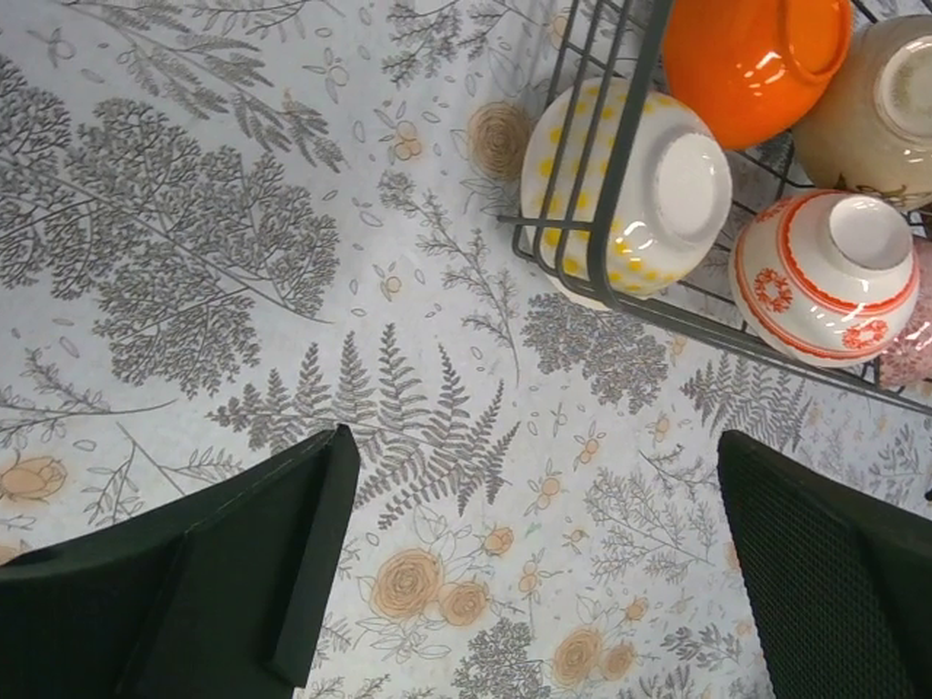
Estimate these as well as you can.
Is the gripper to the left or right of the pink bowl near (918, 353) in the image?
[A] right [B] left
B
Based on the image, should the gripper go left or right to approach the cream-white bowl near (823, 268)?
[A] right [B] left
A
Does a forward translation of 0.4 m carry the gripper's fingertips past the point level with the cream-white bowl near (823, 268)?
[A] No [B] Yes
B
